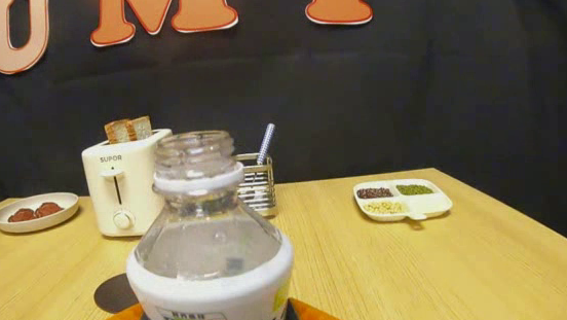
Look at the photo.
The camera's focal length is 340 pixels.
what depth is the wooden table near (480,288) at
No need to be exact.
28 cm
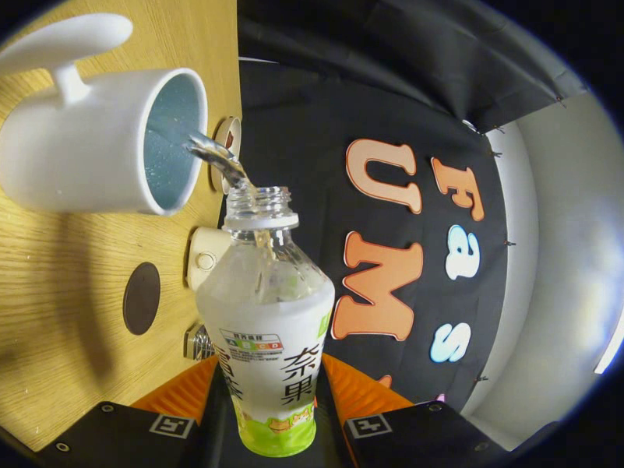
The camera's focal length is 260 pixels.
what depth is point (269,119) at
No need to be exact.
77 cm
